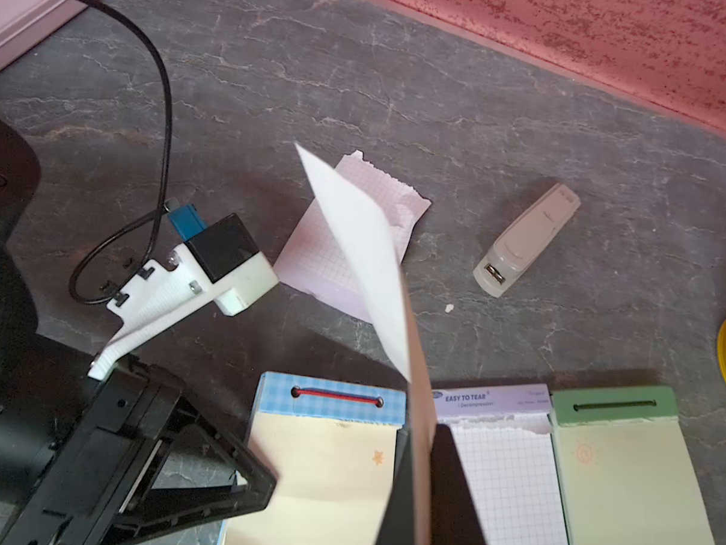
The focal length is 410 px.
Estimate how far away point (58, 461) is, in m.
0.15
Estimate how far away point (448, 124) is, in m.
0.39
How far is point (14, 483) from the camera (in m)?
0.15
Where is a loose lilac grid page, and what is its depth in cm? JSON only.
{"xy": [319, 255], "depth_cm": 31.4}
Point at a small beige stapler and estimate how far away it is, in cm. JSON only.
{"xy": [531, 239], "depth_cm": 29.9}
